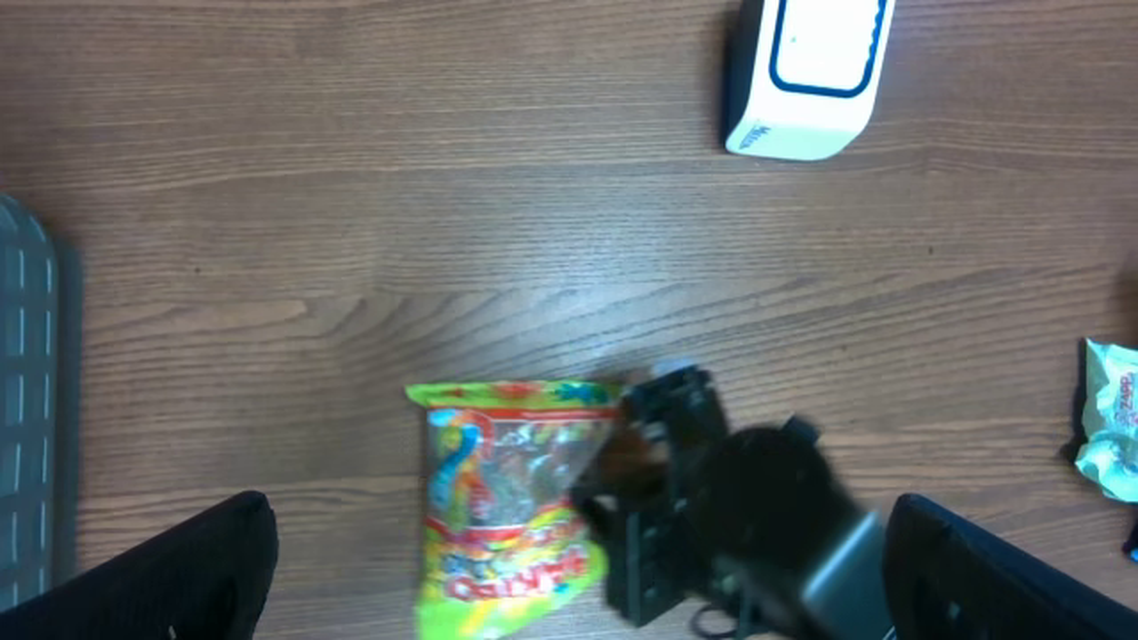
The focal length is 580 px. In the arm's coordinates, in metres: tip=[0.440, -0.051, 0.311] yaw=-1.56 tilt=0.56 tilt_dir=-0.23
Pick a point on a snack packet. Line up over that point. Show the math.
Snack packet: at (520, 432)
Where the gripper would land: (505, 407)
Gap right in the picture ≈ 0.010 m
Gap up in the picture ≈ -0.016 m
Picture right, in the arm's axes = (cos(yaw), sin(yaw)) = (cos(-1.56), sin(-1.56)) = (0.011, -1.000)
Picture up, in the arm's axes = (-sin(yaw), cos(yaw)) = (1.000, 0.011)
Move = gap right * picture right + gap up * picture up = 0.010 * (0.011, -1.000) + (-0.016) * (1.000, 0.011) = (-0.016, -0.010) m
New position = tip + move = (0.440, -0.051) + (-0.016, -0.010) = (0.424, -0.061) m
Distance to move = sqrt((-0.016)^2 + (-0.010)^2) = 0.019 m
Lined up before moving (within 0.02 m)? 0.019 < 0.02, so yes
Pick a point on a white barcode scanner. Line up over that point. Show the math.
White barcode scanner: at (808, 43)
Where the gripper would land: (505, 407)
Gap right in the picture ≈ 0.191 m
Gap up in the picture ≈ 0.240 m
Picture right, in the arm's axes = (cos(yaw), sin(yaw)) = (cos(-1.56), sin(-1.56)) = (0.011, -1.000)
Picture up, in the arm's axes = (-sin(yaw), cos(yaw)) = (1.000, 0.011)
Move = gap right * picture right + gap up * picture up = 0.191 * (0.011, -1.000) + 0.240 * (1.000, 0.011) = (0.242, -0.188) m
New position = tip + move = (0.440, -0.051) + (0.242, -0.188) = (0.682, -0.239) m
Distance to move = sqrt(0.242^2 + (-0.188)^2) = 0.306 m
Lined up before moving (within 0.02 m)? 0.306 >= 0.02, so no
